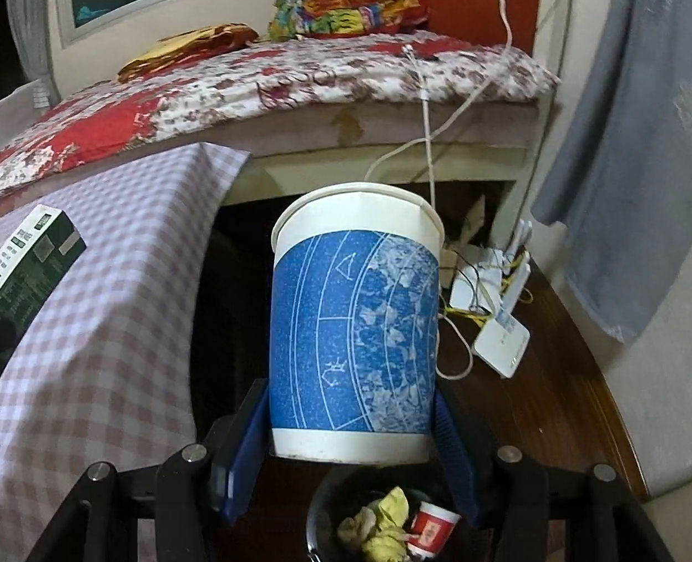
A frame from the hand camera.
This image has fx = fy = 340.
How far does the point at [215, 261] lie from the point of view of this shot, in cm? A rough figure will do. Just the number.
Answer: 68
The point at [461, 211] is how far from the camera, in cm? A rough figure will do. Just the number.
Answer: 93
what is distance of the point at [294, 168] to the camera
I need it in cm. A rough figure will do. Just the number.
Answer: 64
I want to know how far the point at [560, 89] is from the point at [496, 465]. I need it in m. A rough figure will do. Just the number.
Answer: 0.81
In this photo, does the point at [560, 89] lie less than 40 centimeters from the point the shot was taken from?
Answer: Nope
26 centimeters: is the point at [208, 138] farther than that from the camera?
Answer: Yep
